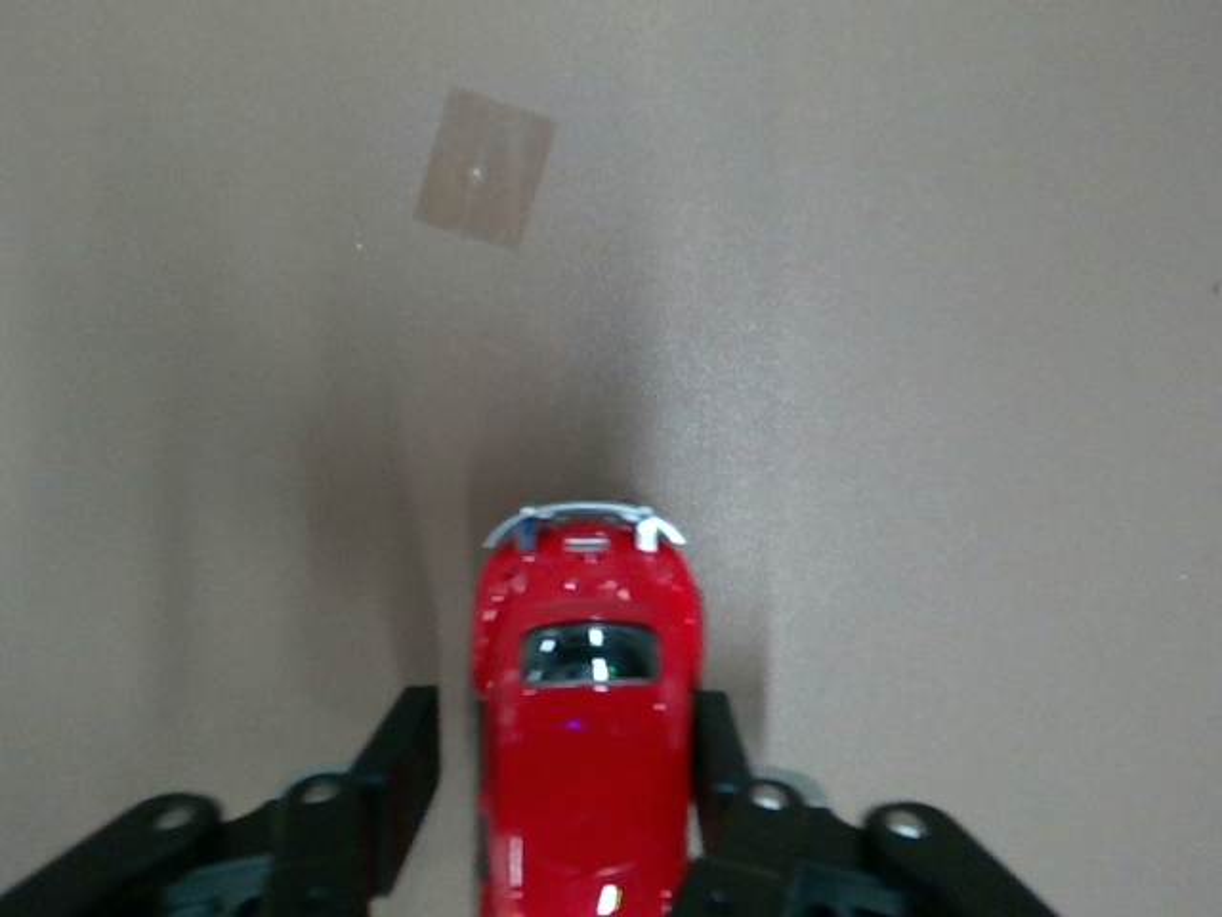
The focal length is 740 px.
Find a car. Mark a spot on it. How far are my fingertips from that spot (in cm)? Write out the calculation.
Where the fingertips would meet: pixel (567, 730), depth ≈ 16.4 cm
Car: pixel (587, 629), depth ≈ 12.6 cm
Ahead = object depth − fingertip depth = 12.6 − 16.4 = -3.8 cm
Right of the fingertips ≈ 0.6 cm
Down from the fingertips ≈ -3.1 cm
Straight-line distance = √(ahead² + right² + down²) = √((-3.8)² + 0.6² + (-3.1)²) = 4.9 cm
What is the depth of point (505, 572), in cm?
13.5
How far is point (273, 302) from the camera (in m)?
0.152
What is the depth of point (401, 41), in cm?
15.2
